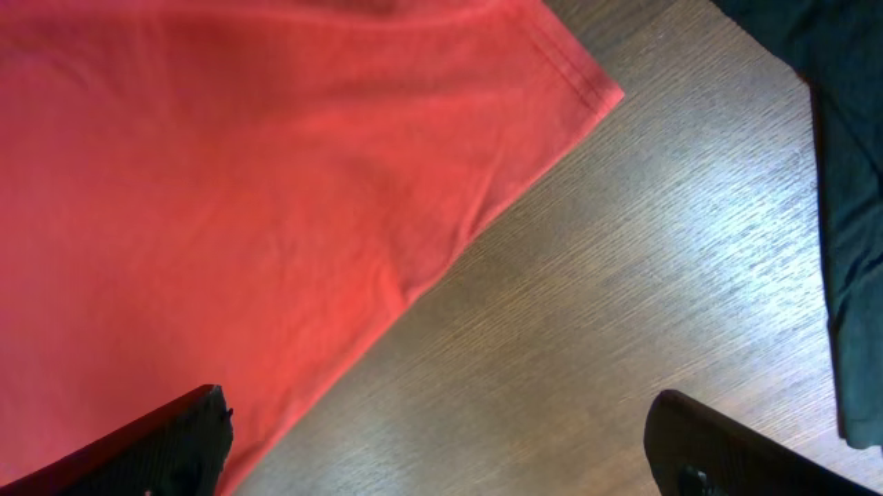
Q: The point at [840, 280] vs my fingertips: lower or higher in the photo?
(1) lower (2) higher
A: 2
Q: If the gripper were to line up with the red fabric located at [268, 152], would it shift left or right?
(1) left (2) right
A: 1
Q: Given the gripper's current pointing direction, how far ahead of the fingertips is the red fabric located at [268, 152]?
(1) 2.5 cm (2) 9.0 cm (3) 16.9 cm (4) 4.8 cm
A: 3
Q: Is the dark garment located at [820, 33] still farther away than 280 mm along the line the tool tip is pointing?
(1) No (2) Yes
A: 1
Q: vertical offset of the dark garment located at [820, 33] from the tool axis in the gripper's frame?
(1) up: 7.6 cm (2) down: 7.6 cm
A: 1
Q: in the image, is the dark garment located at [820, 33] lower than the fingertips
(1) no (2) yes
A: 1
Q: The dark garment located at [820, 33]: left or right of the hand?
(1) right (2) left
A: 1
